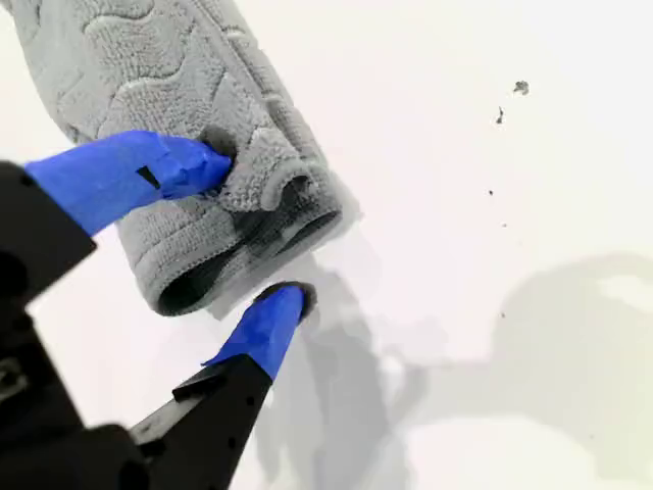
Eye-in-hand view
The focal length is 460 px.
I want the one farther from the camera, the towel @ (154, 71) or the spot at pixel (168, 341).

spot at pixel (168, 341)

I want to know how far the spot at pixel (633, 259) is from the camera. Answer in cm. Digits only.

12.0

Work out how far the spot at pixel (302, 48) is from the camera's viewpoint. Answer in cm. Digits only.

14.3

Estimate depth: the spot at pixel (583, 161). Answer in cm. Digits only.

12.0

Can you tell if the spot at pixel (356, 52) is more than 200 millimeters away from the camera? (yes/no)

no

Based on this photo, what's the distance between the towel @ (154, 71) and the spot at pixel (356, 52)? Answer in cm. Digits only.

5.8

